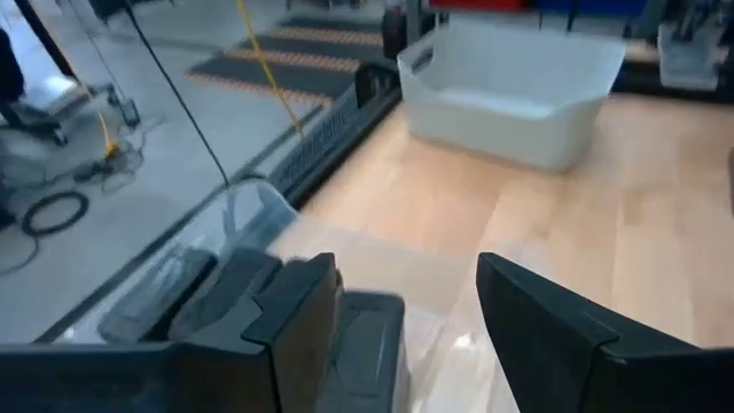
Q: Straight-line distance, pixel [71, 134] to pixel [294, 240]? (Unit: mm) Roughly is fine.
A: 2846 mm
Q: How far is it from pixel [539, 130] over to pixel [257, 65]? (Unit: mm) Roughly is fine.
A: 3047 mm
Q: Determine whether pixel [539, 130] is positioned farther from the camera than pixel [112, 60].
A: no
Q: Let me check the distance from pixel [442, 361] to pixel [569, 114]. (Unit: mm) Roughly is fine.
A: 224 mm
Q: Which is nearer to us in this shot, pixel [257, 65] or pixel [442, 361]?
A: pixel [442, 361]
Q: What's the depth to pixel [294, 240]? (Unit: mm) Roughly is fine.
A: 320 mm
Q: Let me know the depth of pixel [71, 134]. (Unit: mm) Roughly is fine.
A: 2394 mm
Q: From this vantage point, how far off is pixel [569, 114]? (Unit: mm) Roughly is fine.
A: 305 mm
